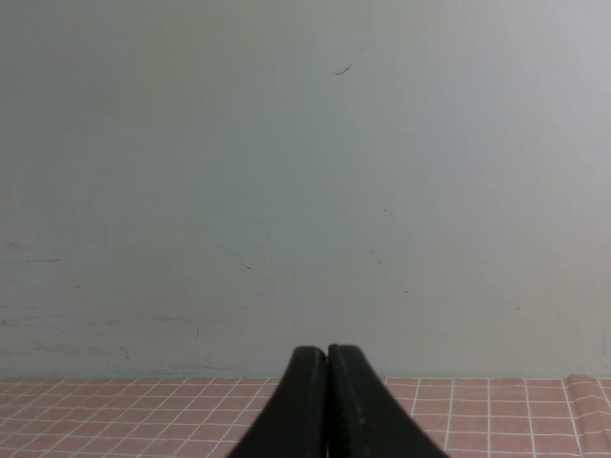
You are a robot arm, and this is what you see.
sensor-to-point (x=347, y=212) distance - 52.7 cm
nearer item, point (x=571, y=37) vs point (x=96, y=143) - point (x=571, y=37)
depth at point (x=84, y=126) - 56.4 cm
